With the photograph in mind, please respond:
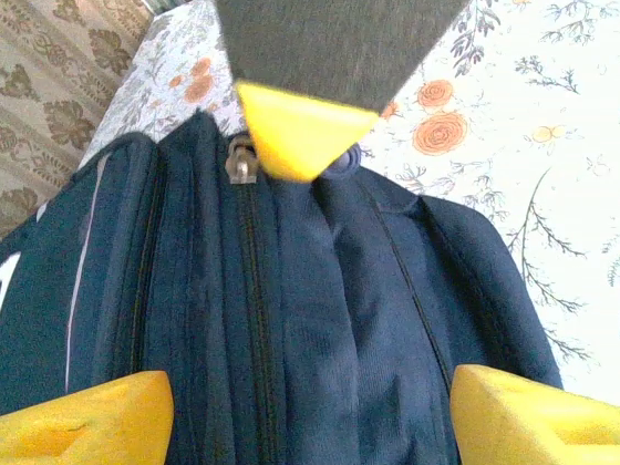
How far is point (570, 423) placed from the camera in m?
0.072

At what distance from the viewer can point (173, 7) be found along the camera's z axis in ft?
2.334

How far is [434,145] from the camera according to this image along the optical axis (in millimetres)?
305

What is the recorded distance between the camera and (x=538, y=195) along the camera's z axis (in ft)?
0.833

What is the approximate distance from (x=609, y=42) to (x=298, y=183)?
0.854 feet

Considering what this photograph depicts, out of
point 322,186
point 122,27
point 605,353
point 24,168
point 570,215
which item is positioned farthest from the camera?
point 122,27

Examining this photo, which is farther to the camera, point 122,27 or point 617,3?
point 122,27

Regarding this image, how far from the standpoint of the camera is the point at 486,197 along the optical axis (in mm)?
268

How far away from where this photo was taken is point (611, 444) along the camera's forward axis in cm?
6.2

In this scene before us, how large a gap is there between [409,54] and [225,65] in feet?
1.460

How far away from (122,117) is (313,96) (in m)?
0.523

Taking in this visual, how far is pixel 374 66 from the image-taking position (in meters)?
0.096

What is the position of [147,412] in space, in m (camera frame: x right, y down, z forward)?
(-0.030, 0.033, 0.078)

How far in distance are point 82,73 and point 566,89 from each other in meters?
0.582

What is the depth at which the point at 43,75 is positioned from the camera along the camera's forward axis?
538mm

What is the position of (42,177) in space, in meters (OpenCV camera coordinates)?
(-0.332, -0.068, 0.525)

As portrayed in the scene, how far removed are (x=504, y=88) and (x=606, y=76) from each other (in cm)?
5.9

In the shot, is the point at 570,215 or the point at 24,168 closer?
the point at 570,215

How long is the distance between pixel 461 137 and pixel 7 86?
514mm

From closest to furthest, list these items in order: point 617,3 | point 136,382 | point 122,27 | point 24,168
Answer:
point 136,382 → point 617,3 → point 24,168 → point 122,27

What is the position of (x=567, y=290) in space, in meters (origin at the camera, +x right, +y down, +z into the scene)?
(0.132, 0.030, 0.222)

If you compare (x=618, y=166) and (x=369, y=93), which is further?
(x=618, y=166)

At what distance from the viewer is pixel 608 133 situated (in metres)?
0.253
